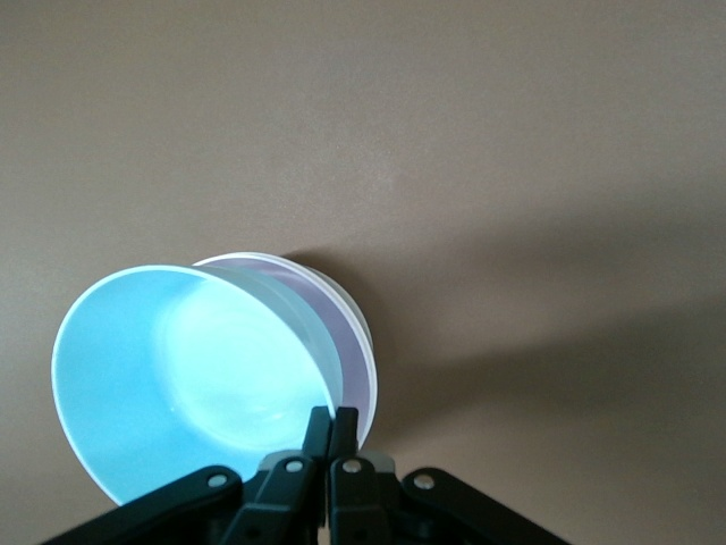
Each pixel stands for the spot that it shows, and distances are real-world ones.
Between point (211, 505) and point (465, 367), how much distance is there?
15.8 cm

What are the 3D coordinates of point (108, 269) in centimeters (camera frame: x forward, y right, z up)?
(27.5, -16.2, 0.3)

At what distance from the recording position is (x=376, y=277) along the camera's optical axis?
237 mm

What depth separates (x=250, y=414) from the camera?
0.200m

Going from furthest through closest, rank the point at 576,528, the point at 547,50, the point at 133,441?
the point at 576,528, the point at 547,50, the point at 133,441

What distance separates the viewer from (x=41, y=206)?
0.919 ft

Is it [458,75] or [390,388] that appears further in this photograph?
[390,388]

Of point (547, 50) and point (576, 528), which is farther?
point (576, 528)

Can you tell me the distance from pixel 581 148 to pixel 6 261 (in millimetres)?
358

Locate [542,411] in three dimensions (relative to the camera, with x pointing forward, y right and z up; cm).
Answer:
(22.6, 9.1, -7.1)

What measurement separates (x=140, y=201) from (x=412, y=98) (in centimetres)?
17.1

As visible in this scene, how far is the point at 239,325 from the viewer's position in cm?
19.4

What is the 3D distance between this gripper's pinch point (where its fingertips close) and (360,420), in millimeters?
59

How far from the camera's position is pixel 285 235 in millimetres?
245

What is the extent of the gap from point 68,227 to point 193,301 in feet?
0.487

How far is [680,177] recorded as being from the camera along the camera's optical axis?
7.79 inches

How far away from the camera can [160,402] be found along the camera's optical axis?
19.5 cm

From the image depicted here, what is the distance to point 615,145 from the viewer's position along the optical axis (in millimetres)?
202

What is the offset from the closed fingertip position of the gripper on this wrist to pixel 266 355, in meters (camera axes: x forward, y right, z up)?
(0.031, -0.034, 0.023)

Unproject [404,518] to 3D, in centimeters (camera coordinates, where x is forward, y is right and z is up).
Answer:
(10.7, 0.9, -6.0)

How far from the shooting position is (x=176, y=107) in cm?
25.0

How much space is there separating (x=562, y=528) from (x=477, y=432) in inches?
2.64

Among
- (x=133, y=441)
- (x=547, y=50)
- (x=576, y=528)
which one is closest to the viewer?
(x=133, y=441)

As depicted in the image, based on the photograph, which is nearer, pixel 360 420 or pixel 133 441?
pixel 133 441

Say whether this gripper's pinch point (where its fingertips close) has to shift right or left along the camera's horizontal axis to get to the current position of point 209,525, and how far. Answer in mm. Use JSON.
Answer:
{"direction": "left", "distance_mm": 26}

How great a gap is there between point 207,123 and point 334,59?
3.17 inches

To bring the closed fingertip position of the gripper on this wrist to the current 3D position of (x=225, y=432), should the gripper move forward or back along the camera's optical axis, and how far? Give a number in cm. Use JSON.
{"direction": "forward", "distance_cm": 3.6}
